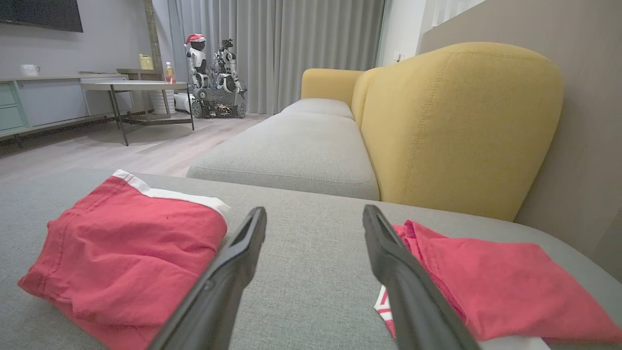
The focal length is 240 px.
* **point (468, 95) depth from viewpoint:** 46.5 cm
* **point (94, 61) z distance from camera:** 235.9 cm
* **point (206, 100) depth beyond point (463, 274):** 289.3 cm
* **viewer distance to point (552, 31):** 53.0 cm
* **3D distance between point (206, 100) and point (468, 95):** 332.1 cm
* **depth reading for point (237, 166):** 67.0 cm
